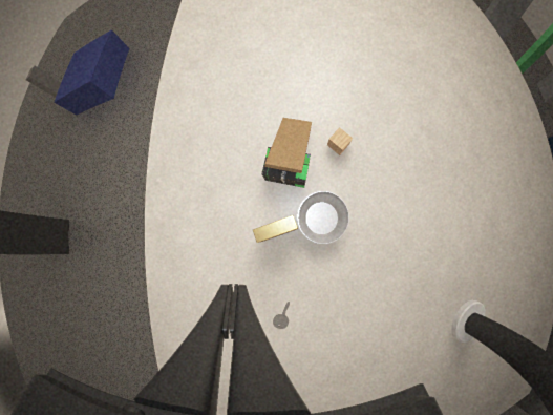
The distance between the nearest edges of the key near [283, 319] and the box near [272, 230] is 11.4 centimetres.
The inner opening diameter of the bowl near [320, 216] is 8.0 centimetres.
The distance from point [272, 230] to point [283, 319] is 17.4 centimetres.
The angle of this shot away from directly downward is 8 deg.
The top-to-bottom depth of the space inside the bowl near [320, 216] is 2.4 centimetres.
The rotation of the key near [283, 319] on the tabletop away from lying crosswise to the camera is 62 deg.
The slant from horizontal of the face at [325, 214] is 0 deg.
